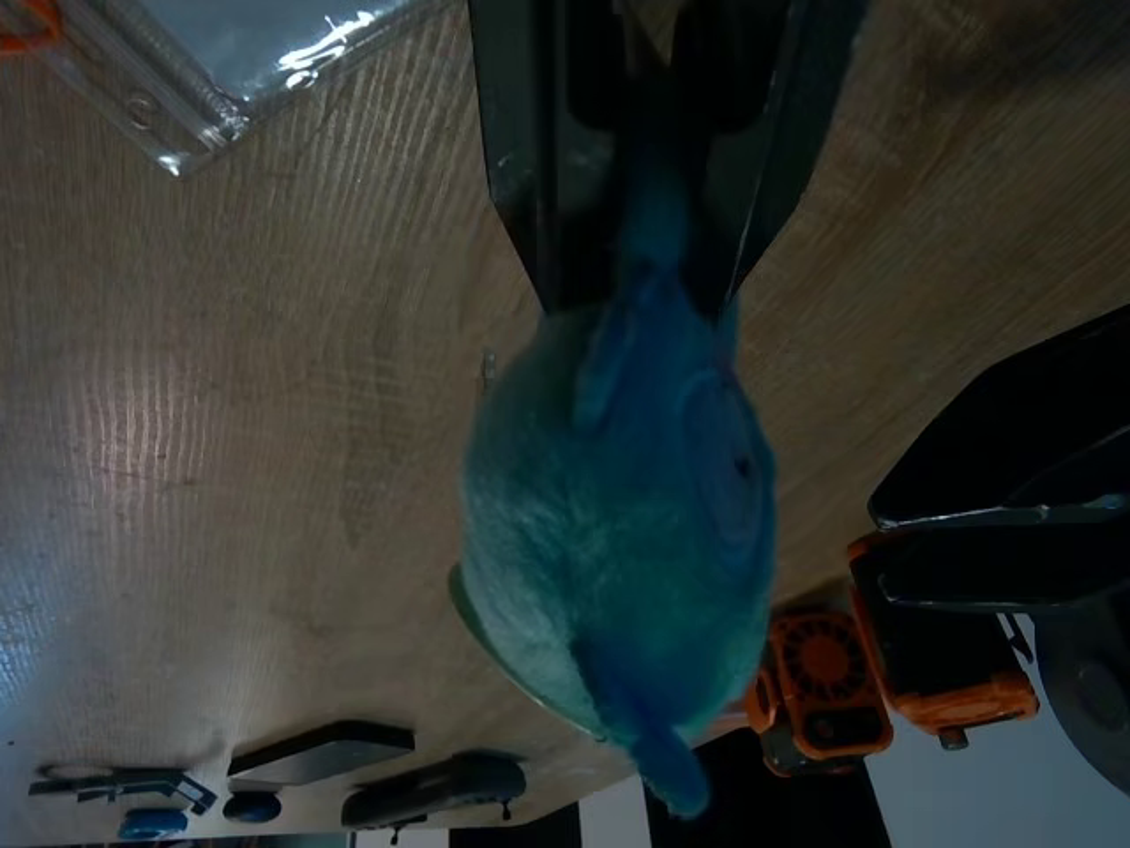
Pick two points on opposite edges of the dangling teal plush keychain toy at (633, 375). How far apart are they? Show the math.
Real size ≈ 7.2 cm
Endpoints: (594, 734), (667, 80)
Size in pixels = √((667 - 594)² + (734 - 80)²) = 658 px
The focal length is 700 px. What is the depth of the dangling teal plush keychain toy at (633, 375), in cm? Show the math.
Depth = focal length · real size / size in pixels = 700 · 7.2 / 658 = 7.7 cm
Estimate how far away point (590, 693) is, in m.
0.072
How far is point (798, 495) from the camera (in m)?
0.310
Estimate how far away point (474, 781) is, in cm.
62.5
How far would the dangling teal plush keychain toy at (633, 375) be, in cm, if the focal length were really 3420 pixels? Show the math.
Depth = focal length · real size / size in pixels = 3420 · 7.2 / 658 = 37.4 cm
